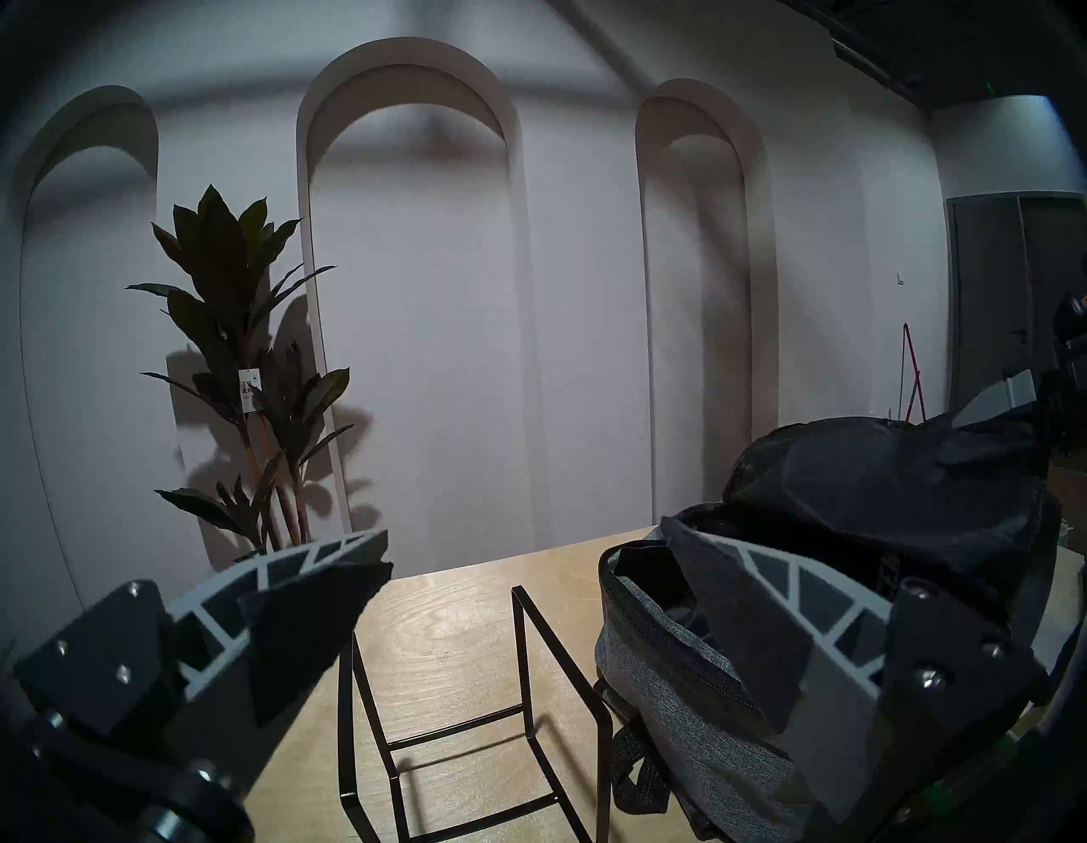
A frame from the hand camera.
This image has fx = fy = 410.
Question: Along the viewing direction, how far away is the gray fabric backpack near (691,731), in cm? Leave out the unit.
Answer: 21.3

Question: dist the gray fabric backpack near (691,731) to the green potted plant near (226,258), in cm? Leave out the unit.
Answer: 131.7

